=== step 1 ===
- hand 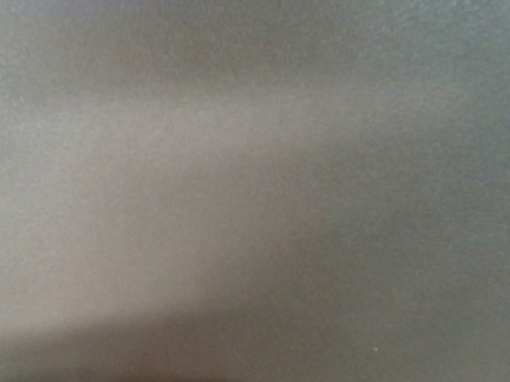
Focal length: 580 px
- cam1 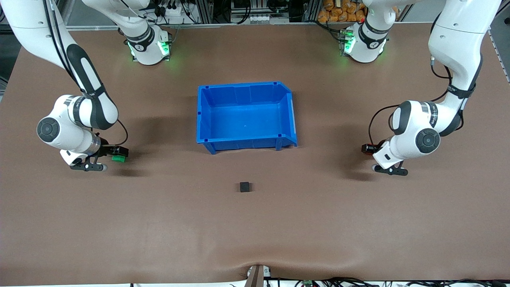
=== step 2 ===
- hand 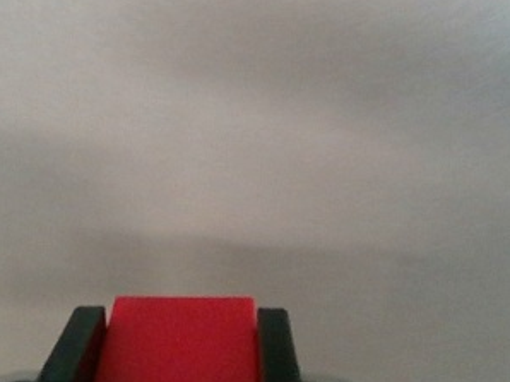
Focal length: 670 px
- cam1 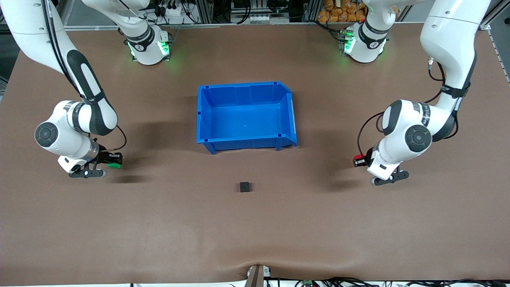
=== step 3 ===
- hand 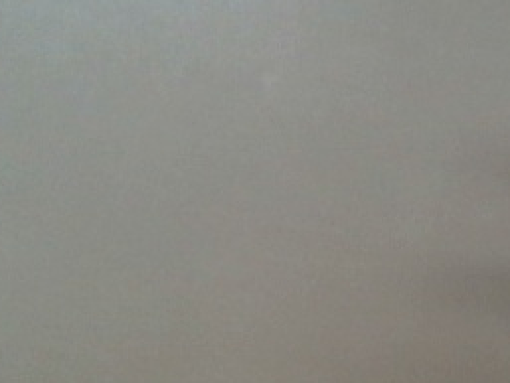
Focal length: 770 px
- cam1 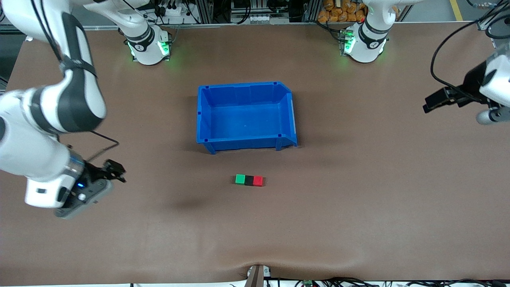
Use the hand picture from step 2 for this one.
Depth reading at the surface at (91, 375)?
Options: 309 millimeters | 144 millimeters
144 millimeters

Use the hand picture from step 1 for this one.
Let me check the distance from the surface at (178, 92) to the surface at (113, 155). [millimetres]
21 millimeters

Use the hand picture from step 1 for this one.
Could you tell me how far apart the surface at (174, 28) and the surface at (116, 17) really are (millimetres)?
13 millimeters

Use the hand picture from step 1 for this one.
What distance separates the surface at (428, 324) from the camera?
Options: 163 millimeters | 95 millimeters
163 millimeters

